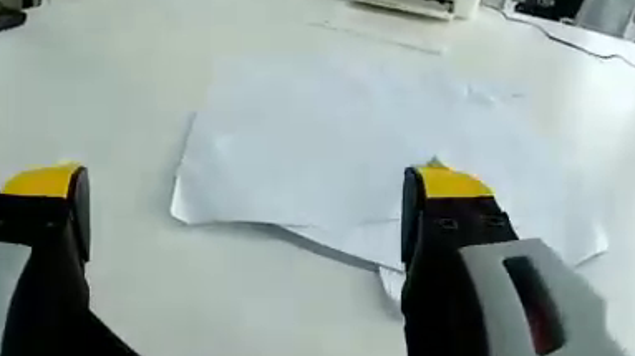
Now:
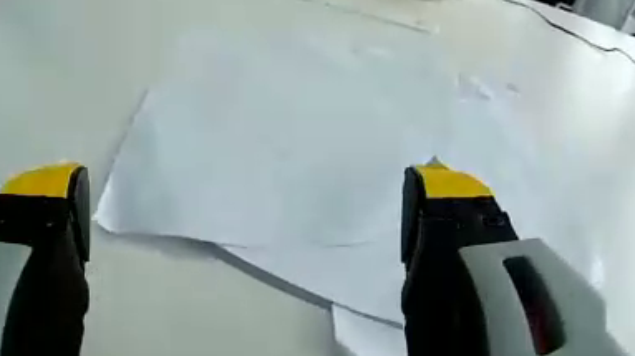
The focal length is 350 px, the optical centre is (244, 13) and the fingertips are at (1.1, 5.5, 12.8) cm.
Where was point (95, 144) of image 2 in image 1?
[152, 153]
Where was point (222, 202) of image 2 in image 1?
[278, 193]
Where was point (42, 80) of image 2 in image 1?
[87, 101]
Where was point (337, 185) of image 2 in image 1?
[369, 176]
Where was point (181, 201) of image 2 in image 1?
[243, 194]
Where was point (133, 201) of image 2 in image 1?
[202, 197]
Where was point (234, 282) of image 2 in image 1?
[294, 254]
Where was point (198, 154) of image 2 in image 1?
[249, 157]
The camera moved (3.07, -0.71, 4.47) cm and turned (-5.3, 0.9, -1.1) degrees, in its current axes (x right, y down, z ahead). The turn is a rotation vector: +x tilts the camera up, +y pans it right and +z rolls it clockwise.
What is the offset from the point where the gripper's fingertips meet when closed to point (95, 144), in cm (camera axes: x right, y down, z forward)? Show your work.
Same point in image 1: (152, 153)
Lens distortion: too large to triangulate
Depth ≈ 22.4 cm
Right of the camera ≈ -10.8 cm
Down from the camera ≈ 9.5 cm
From the fingertips = (right, down, depth) − fingertips = (-10.8, 9.5, 22.4) − (1.1, 5.5, 12.8) = (-11.9, 4.0, 9.6) cm
Would the fingertips close on that exact spot? no
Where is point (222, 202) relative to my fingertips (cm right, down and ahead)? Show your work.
Same point in image 1: (278, 193)
Lens distortion: large, but it mostly cancels out here
Without the rotation = (278, 193) rotated by (5.3, -0.9, 1.1) degrees = (268, 154)
Disparity in y = 154 − 202 = -48 px
Pixels from centre = 154 − 13 = 141 px
Depth = (focal length × move down − pixels from centre × move ahead) ÷ disparity = (350 × (-0.71) − 141 × 4.47) ÷ (-48) = (-248.5 − 630.27) ÷ (-48) = -878.77 ÷ (-48) = 18.3 cm
Right of the camera ≈ -1.2 cm
Down from the camera ≈ 11.1 cm
From the fingertips = (right, down, depth) − fingertips = (-1.2, 11.1, 18.3) − (1.1, 5.5, 12.8) = (-2.3, 5.6, 5.5) cm
Would the fingertips close on that exact spot? no
